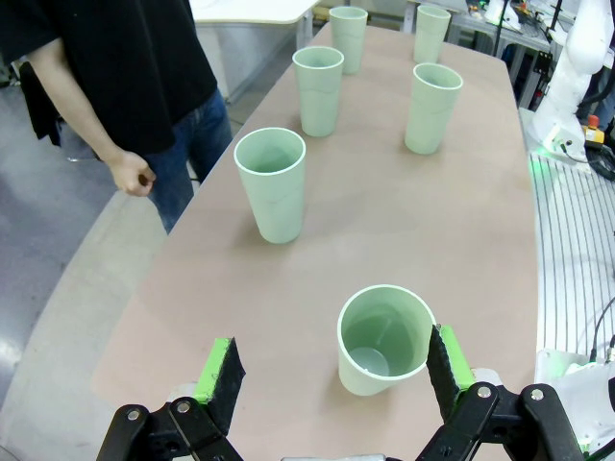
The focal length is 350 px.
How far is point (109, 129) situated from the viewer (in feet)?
2.072

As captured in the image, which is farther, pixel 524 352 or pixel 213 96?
pixel 213 96

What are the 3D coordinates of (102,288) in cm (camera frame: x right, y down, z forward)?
(-101.3, 25.4, 148.8)

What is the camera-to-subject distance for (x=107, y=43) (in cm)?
49.4

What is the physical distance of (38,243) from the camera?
1653 mm

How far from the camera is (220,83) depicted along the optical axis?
2130mm

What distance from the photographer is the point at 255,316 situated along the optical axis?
464 millimetres

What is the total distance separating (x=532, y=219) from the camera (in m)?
0.553

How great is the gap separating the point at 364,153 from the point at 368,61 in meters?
0.383

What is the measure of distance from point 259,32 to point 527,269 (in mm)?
2488

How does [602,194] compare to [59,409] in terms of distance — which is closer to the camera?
[602,194]

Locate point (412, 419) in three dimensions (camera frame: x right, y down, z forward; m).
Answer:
(0.128, 0.227, 0.381)

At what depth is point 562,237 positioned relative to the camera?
697 mm

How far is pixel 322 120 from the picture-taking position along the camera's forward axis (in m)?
0.634

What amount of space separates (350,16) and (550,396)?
2.903ft

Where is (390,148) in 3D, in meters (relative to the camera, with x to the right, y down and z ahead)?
(0.157, -0.171, 0.651)

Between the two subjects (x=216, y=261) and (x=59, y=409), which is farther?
(x=59, y=409)

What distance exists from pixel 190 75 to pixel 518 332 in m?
0.824

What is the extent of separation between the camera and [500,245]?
0.523 metres

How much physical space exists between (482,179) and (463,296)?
0.260m

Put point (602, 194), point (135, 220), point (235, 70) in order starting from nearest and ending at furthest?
1. point (602, 194)
2. point (135, 220)
3. point (235, 70)

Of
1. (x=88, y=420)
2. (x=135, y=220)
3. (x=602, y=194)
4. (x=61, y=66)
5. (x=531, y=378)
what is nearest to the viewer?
(x=531, y=378)

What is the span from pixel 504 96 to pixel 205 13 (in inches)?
46.48
